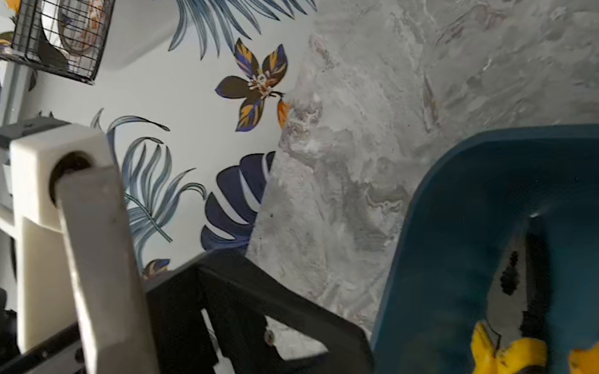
(1) What's the depth to the spot at pixel (260,241) (cm)? No need to be exact. Answer in a sentence.
Solution: The camera is separated from the spot at pixel (260,241) by 67 centimeters.
(2) Need depth of the spot at pixel (555,121) from the camera. In cm, please. No need to be exact. Answer in a sentence.
Solution: The estimated depth of the spot at pixel (555,121) from the camera is 32 centimeters.
(3) Which of the spot at pixel (486,239) and the spot at pixel (57,355) is the camera farther from? Answer in a sentence.
Solution: Looking at the spot at pixel (486,239) and the spot at pixel (57,355), the one further back is the spot at pixel (486,239).
(4) Can you estimate how far the spot at pixel (300,66) is from the spot at pixel (555,121) (cm)? No need to be exact. Answer in a sentence.
Solution: Going straight from the spot at pixel (555,121) to the spot at pixel (300,66) covers 41 centimeters.
(5) Give the depth of the spot at pixel (300,66) relative to the camera. In cm, please. No need to be exact. Answer in a sentence.
Solution: The spot at pixel (300,66) has a depth from the camera of 68 centimeters.
(6) Give me the depth of the spot at pixel (399,217). In cm, please. No need to be exact. Answer in a sentence.
Solution: From the viewpoint of this photo, the spot at pixel (399,217) is 41 centimeters away.
(7) Estimate, in the real 3D scene, the distance from the spot at pixel (260,241) to the spot at pixel (486,239). In cm, please. No need to be exact. Reply in plain English.
Solution: Straight-line distance, the spot at pixel (260,241) to the spot at pixel (486,239): 40 centimeters.
(8) What's the range from the camera to the spot at pixel (501,31) (cm)? No need to be exact. Answer in a sentence.
Solution: The distance between the camera and the spot at pixel (501,31) comes out to 37 centimeters.
